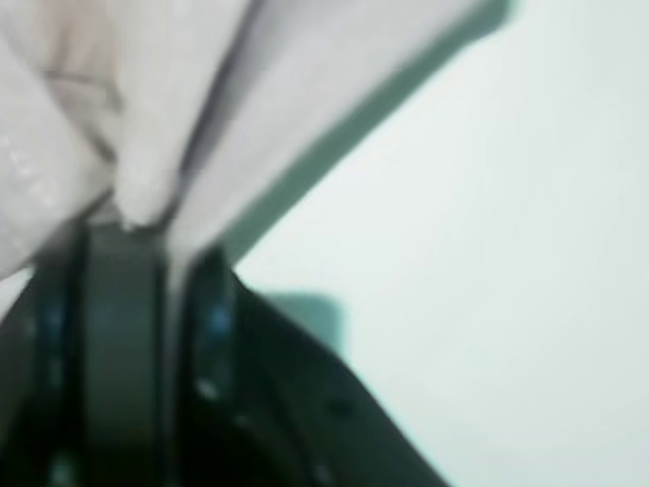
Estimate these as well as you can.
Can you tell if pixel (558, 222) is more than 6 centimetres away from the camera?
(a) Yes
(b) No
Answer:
a
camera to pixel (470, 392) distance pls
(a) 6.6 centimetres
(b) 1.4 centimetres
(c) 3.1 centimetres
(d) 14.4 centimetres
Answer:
d
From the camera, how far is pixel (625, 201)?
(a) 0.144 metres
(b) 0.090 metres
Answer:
a
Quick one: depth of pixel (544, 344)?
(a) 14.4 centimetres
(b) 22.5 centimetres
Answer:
a
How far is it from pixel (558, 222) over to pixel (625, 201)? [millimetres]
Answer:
10 millimetres
